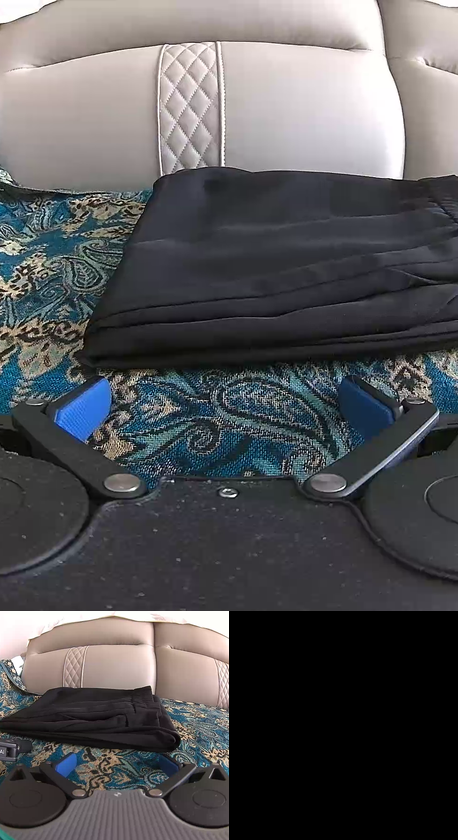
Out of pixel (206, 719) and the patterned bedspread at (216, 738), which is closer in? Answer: the patterned bedspread at (216, 738)
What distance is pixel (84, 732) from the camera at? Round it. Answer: approx. 7in
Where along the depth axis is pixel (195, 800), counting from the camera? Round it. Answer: approx. 2in
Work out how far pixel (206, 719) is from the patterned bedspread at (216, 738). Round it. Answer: approx. 4in
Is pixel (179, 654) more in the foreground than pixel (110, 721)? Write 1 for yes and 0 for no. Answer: 0
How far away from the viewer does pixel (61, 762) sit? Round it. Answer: approx. 4in
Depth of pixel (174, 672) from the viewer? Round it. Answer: approx. 18in
